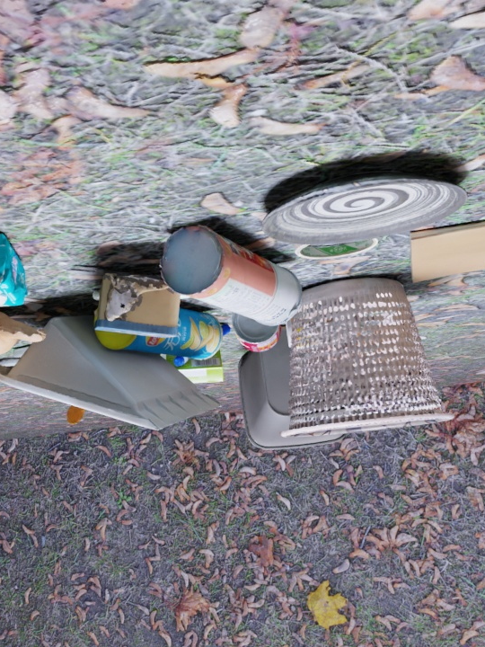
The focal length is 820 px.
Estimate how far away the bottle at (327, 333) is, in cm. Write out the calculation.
Edges: (288, 345), (361, 344)
Real size parallel to the image plane: about 11.1 cm
Size in pixels = sqrt((361 - 288)^2 + (345 - 344)^2) = 73 px
Depth = focal length * real size / size in pixels = 820 * 11.1 / 73 = 124.7 cm
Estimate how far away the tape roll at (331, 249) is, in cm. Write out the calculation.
Edges: (295, 251), (377, 244)
Real size parallel to the image plane: about 8.5 cm
Size in pixels = sqrt((377 - 295)^2 + (251 - 244)^2) = 82 px
Depth = focal length * real size / size in pixels = 820 * 8.5 / 82 = 85.0 cm
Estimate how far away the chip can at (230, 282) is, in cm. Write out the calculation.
Edges: (164, 247), (295, 312)
Real size parallel to the image plane: about 15.4 cm
Size in pixels = sqrt((295 - 164)^2 + (312 - 247)^2) = 146 px
Depth = focal length * real size / size in pixels = 820 * 15.4 / 146 = 86.5 cm
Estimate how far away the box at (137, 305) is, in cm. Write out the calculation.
Edges: (95, 311), (179, 311)
Real size parallel to the image plane: about 9.3 cm
Size in pixels = 179 - 95 = 84 px
Depth = focal length * real size / size in pixels = 820 * 9.3 / 84 = 90.8 cm
